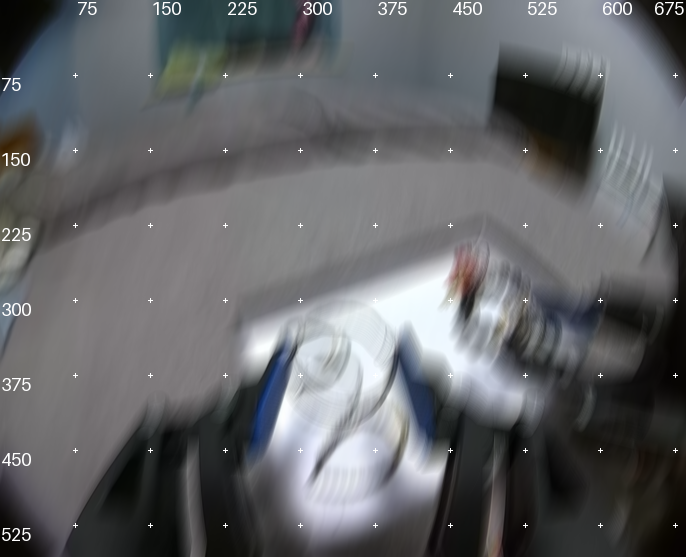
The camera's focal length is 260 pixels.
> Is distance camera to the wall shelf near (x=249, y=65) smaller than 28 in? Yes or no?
no
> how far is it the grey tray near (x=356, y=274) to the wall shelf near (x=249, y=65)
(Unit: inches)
83.2 in
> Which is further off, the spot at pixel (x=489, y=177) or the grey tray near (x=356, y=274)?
the spot at pixel (x=489, y=177)
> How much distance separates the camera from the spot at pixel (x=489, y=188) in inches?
17.9 in
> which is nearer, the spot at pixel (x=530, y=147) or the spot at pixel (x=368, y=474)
the spot at pixel (x=368, y=474)
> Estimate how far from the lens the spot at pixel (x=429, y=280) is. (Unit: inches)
10.7 in
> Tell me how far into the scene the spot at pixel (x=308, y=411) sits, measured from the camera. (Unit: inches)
7.2 in
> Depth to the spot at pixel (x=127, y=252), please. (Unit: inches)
13.0 in
